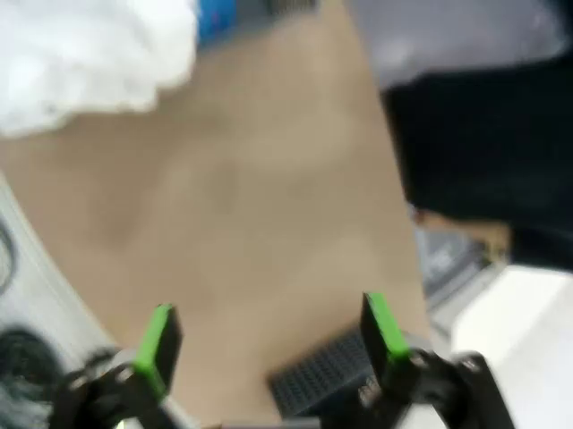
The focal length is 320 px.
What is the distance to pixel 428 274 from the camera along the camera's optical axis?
1884 millimetres

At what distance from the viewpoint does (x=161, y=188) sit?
1.420 feet

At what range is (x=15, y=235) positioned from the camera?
46.6cm

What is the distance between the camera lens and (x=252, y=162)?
0.47 meters

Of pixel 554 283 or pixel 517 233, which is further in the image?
pixel 554 283

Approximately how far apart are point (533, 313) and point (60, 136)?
1.73 meters

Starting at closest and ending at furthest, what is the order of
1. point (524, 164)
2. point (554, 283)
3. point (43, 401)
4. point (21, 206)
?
point (21, 206), point (524, 164), point (43, 401), point (554, 283)

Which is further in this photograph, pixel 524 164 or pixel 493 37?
pixel 493 37

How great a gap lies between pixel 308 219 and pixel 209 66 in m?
0.29

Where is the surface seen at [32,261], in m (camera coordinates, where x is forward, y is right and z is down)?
(0.494, -0.497, 0.075)

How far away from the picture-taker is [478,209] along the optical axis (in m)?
0.58

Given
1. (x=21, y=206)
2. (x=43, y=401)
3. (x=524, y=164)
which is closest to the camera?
(x=21, y=206)

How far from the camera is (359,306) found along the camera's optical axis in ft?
2.11

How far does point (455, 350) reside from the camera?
2.963 ft

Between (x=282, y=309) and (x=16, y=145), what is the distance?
1.690 ft

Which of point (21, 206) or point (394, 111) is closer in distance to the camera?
point (21, 206)

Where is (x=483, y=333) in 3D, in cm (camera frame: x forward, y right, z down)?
(95.9, 70.2, 39.4)

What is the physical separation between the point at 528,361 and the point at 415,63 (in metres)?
1.88

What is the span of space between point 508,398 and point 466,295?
3.037 ft

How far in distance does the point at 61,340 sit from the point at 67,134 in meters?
0.48

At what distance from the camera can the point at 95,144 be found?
14.93 inches

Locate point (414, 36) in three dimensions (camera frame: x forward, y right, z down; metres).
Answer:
(1.500, 0.716, -1.046)

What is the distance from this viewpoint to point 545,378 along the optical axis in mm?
1275
